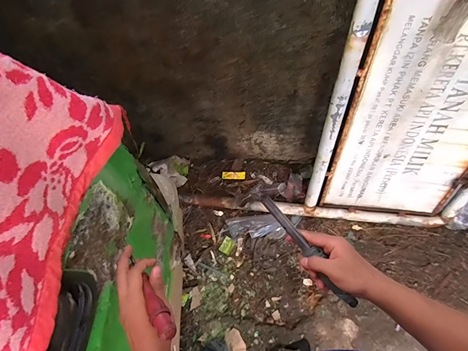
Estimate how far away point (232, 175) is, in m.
1.571
